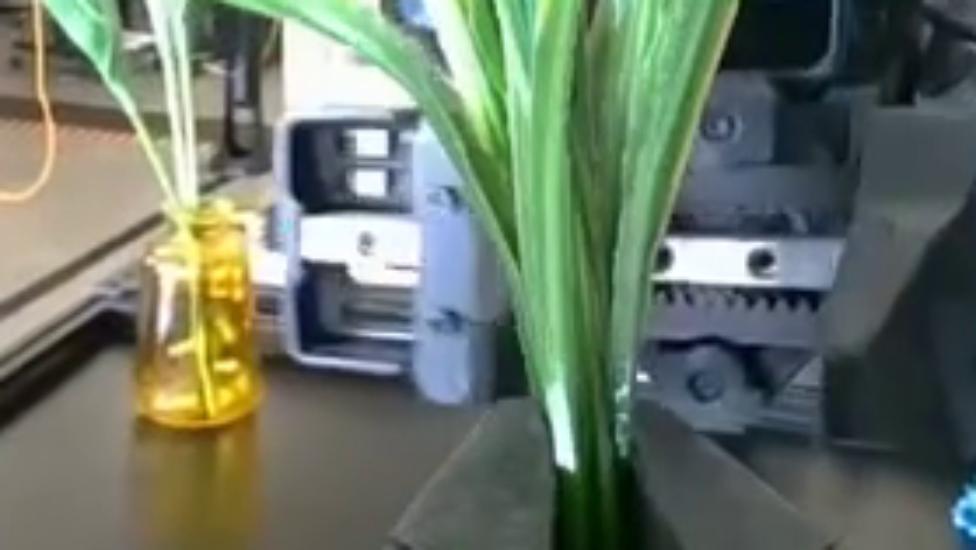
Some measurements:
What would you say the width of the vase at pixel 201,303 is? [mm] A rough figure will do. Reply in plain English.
Probably around 56 mm.
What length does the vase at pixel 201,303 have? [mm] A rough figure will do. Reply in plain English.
It's 110 mm long.
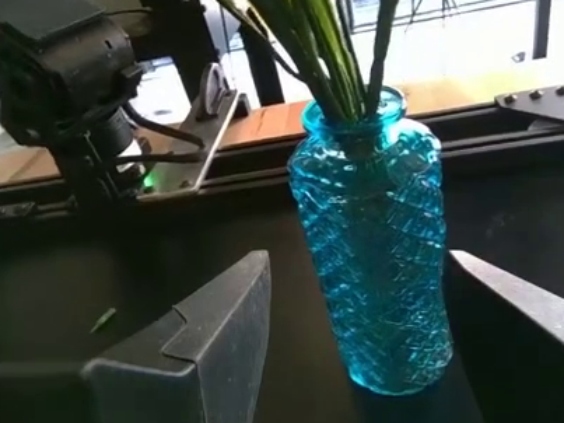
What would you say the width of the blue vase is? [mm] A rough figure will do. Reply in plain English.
Probably around 52 mm.
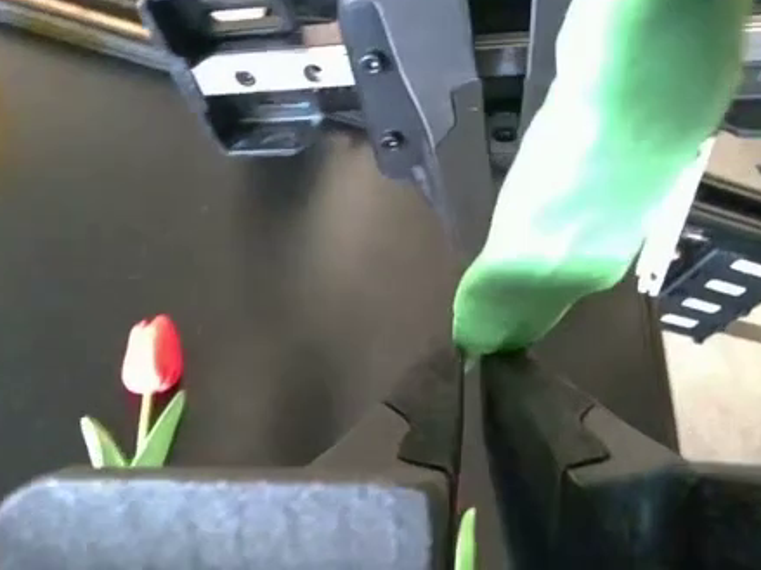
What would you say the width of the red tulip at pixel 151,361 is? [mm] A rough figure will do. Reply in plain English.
Probably around 33 mm.
